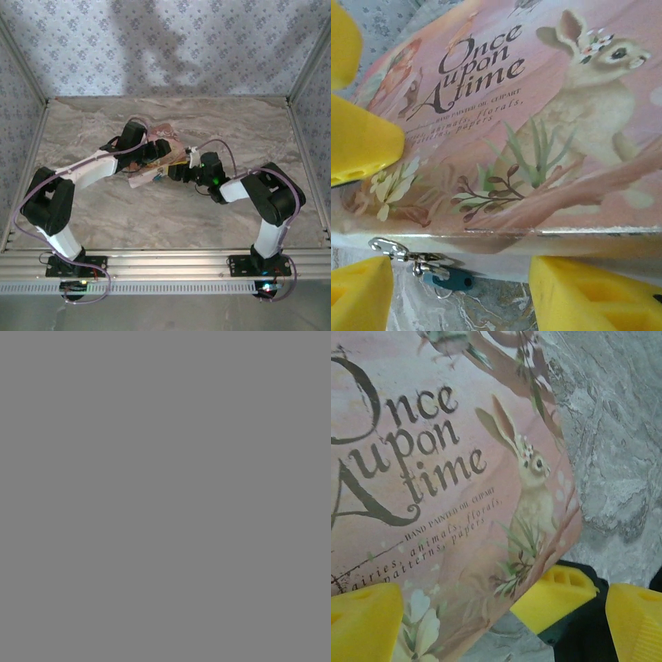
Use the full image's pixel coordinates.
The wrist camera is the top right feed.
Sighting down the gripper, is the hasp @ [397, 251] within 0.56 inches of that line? No.
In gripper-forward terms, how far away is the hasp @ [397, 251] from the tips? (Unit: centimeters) Estimated 2.0 centimeters.
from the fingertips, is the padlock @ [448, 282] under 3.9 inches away Yes.
